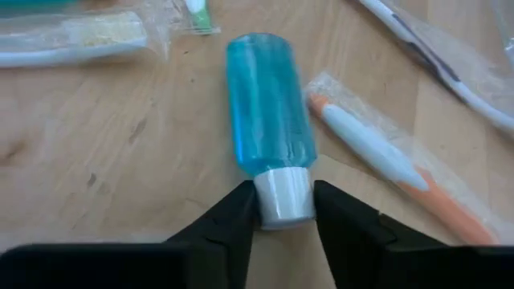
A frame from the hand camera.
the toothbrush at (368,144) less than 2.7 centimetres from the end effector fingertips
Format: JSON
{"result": false}
